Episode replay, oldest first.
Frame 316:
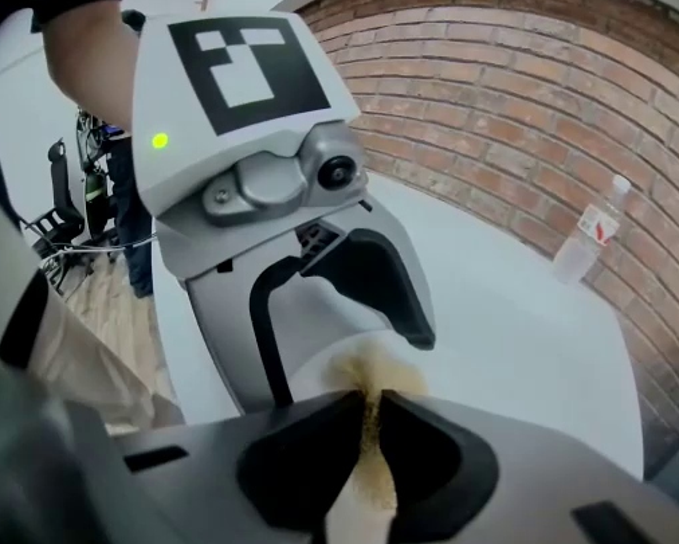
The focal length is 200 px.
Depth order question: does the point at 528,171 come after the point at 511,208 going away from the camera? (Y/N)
N
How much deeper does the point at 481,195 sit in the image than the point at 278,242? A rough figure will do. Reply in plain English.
Close to 31cm.
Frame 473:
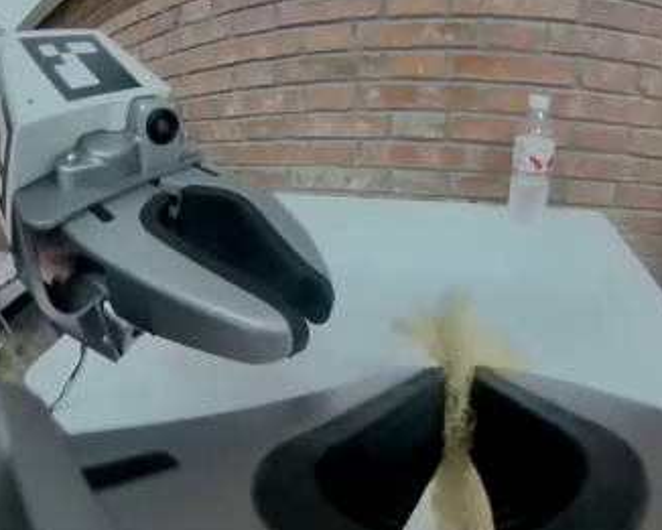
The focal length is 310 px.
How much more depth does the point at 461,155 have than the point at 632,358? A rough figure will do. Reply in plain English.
It's 32cm farther away.
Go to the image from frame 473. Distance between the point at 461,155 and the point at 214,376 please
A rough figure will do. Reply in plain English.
Estimated: 54cm.
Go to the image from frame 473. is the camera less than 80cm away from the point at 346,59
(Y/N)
Y
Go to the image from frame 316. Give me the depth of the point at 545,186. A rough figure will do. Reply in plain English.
Roughly 29cm from the viewpoint.
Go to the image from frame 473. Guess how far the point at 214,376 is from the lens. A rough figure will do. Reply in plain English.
Depth: 35cm.
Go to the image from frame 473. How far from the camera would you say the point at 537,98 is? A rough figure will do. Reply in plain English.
Looks like 35cm.
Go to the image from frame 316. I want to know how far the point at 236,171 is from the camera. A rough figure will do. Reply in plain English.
That's 9cm.
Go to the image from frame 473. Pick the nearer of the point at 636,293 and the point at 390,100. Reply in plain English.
Going with the point at 636,293.
